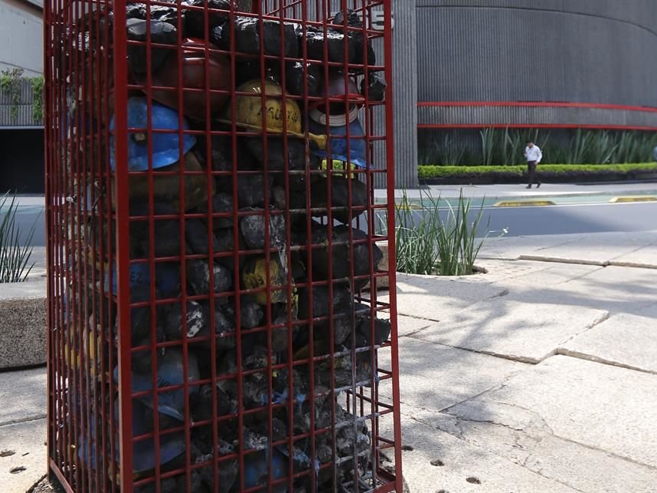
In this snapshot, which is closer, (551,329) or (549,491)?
(549,491)

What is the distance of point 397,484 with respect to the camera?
7.42ft

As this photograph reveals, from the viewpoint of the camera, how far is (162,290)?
1843mm

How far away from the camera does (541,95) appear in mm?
27342

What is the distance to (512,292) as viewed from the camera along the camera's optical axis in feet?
19.5

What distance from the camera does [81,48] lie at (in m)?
2.03

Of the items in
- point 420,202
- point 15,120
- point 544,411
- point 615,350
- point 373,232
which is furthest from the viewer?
point 15,120

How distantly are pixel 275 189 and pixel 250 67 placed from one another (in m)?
0.36

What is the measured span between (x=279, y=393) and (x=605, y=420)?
5.83 ft

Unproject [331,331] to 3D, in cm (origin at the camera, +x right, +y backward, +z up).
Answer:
(1, -210, -26)

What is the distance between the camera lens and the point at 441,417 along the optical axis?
3137 mm

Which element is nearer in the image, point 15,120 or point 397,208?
point 397,208

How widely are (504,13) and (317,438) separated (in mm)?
27470

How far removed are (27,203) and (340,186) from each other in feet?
61.0

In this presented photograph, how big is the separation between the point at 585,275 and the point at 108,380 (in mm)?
5908

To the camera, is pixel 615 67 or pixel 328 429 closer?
pixel 328 429

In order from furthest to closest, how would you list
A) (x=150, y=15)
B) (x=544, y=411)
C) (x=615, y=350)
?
(x=615, y=350)
(x=544, y=411)
(x=150, y=15)

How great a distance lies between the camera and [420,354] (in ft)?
13.7

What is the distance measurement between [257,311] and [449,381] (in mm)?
1966

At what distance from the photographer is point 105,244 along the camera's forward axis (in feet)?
6.29

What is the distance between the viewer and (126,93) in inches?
66.4

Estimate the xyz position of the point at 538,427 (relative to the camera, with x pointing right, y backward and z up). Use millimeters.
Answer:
(928, -3022, -800)

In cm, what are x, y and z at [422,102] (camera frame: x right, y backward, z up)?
(359, -2617, 552)
